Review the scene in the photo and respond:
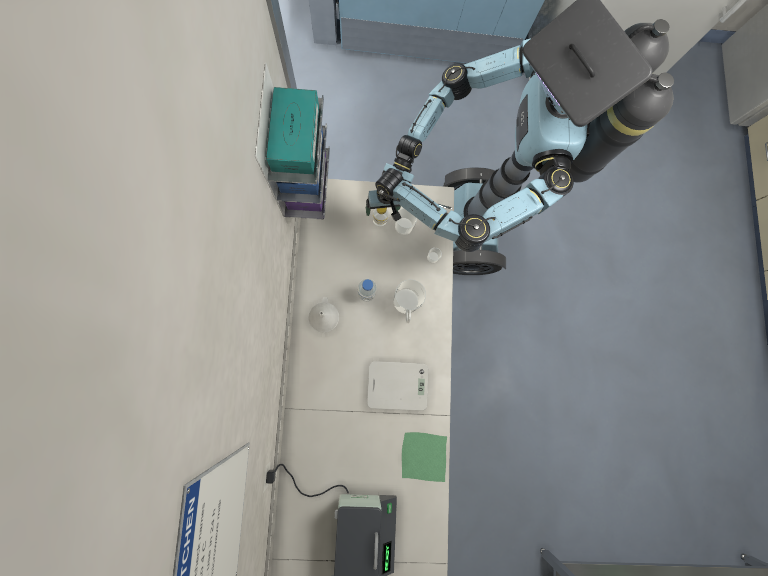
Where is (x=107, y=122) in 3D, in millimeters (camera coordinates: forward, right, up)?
(451, -280, 168)

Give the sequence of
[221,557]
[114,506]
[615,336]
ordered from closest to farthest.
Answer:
[114,506], [221,557], [615,336]

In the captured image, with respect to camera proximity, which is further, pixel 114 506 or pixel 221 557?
pixel 221 557

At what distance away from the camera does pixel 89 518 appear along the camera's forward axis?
459mm

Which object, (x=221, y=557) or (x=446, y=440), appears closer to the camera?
(x=221, y=557)

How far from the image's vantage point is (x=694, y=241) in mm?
2813

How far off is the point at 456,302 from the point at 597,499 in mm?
1345

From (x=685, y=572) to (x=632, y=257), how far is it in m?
1.709

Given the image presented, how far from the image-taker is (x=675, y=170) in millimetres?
2896

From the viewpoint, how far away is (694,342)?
105.99 inches

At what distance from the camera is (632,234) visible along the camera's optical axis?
2.796 meters

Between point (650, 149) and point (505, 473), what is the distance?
88.69 inches

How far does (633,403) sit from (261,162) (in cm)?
251.6

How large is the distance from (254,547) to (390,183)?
3.738ft

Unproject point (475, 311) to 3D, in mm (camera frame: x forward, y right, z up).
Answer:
(2647, 543, -140)

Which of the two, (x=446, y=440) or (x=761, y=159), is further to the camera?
(x=761, y=159)

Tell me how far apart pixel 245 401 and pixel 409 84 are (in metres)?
2.466

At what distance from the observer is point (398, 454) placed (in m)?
1.614

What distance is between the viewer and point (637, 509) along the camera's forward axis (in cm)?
249.6

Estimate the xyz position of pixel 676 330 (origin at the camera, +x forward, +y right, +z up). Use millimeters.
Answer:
(2699, 1771, -257)

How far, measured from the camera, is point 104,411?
0.475 meters

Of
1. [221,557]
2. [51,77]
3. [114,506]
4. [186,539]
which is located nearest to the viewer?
[51,77]

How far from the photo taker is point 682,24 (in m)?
2.126
